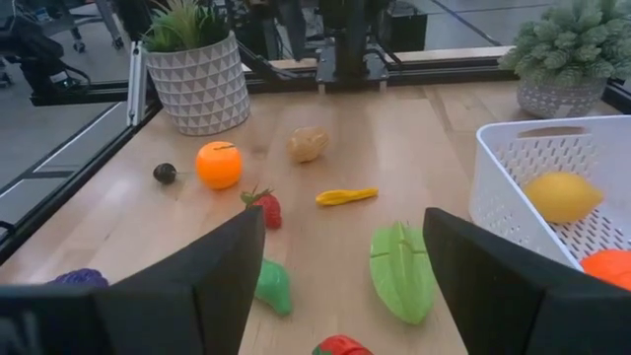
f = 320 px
To place the lemon at (562, 193) at the orange fruit at (218, 162), the robot would have to move it horizontally to the left in the image.
To come in line with the gripper, the strawberry at (263, 198) has to travel across the image to the right.
